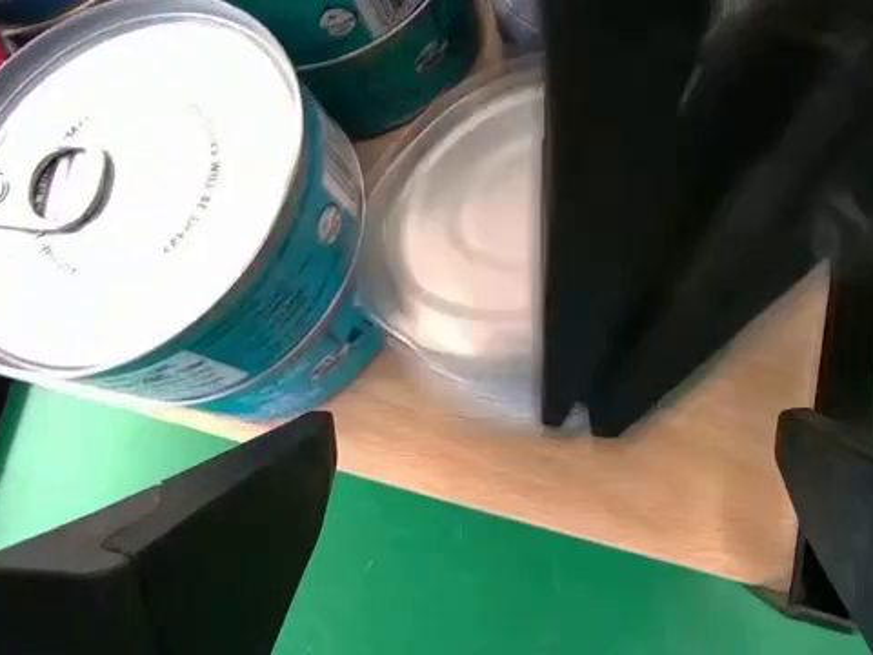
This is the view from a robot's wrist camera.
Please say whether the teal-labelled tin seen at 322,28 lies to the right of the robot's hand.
No.

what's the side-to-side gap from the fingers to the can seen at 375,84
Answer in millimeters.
Left 47 millimeters.

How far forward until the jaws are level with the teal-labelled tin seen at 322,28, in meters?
About 0.062 meters.

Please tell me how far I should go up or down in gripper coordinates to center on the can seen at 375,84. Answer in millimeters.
Up 65 millimeters.

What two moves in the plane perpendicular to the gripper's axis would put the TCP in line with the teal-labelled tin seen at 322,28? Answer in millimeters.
Left 55 millimeters, up 77 millimeters.

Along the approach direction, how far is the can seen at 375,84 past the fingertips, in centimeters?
About 7.9 centimeters.

